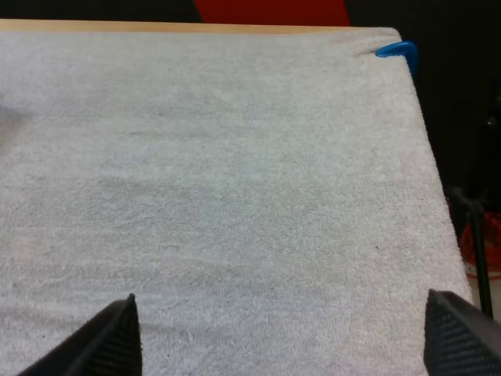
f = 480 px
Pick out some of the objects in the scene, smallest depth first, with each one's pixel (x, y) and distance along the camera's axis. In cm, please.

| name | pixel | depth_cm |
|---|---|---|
| white towel | [267, 205] | 44.4 |
| blue plastic clip | [409, 49] | 63.3 |

